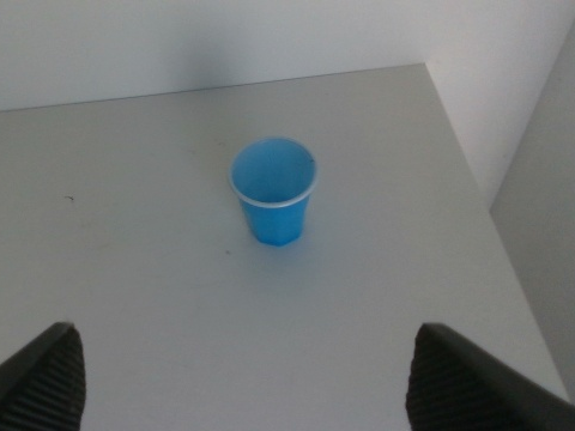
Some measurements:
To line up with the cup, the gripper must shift right.
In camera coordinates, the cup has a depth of 451 millimeters.
